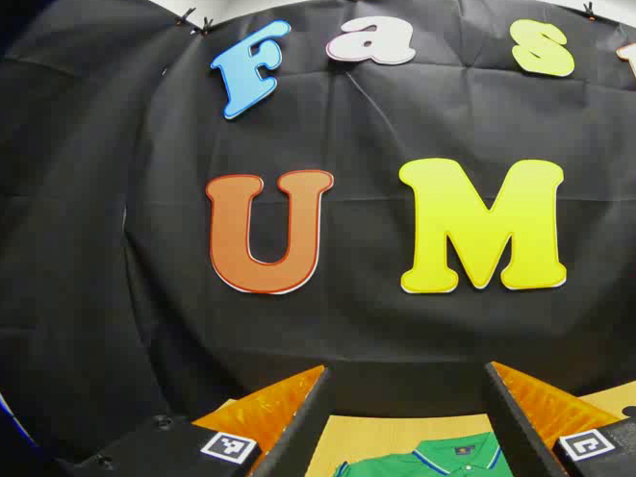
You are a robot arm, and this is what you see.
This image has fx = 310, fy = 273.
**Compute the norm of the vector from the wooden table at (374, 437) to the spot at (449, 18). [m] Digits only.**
1.144

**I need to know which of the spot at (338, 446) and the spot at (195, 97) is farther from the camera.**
spot at (195, 97)

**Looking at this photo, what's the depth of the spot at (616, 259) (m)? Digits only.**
0.414

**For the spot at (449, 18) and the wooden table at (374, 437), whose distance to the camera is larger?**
spot at (449, 18)

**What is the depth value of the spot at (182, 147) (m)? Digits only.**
0.709

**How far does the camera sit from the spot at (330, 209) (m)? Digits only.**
0.607

